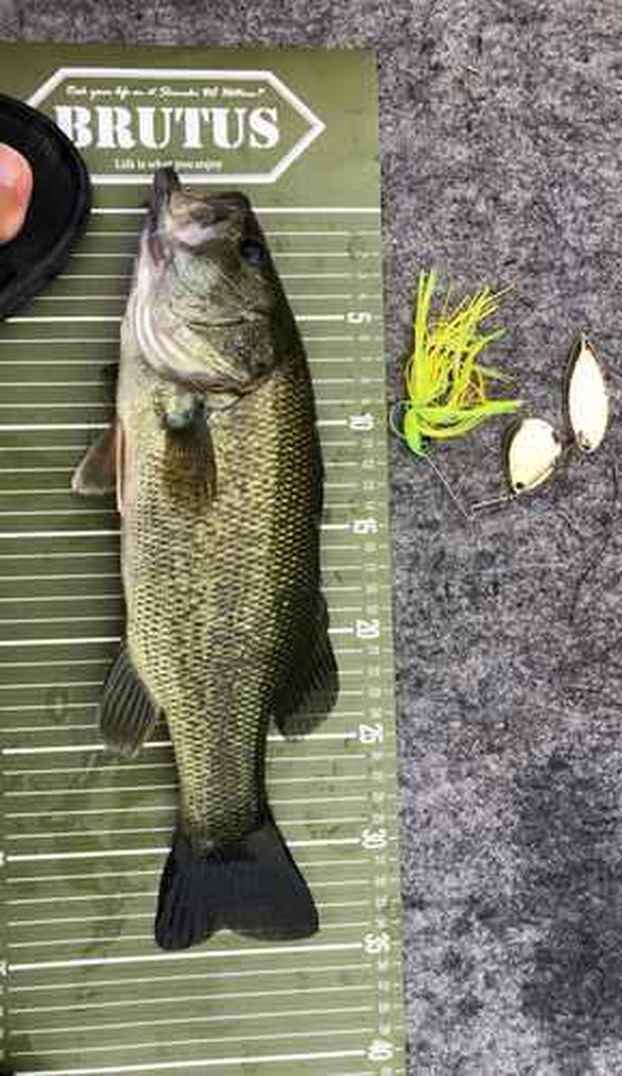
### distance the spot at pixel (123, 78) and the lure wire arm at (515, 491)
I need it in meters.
0.263 meters.

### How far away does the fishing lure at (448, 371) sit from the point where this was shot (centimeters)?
38.5 centimeters.

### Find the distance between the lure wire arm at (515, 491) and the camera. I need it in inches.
15.6 inches.

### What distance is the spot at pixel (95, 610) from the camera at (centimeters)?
37.6 centimeters.

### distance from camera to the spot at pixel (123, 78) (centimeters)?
37.8 centimeters.

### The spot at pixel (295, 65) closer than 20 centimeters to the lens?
No.

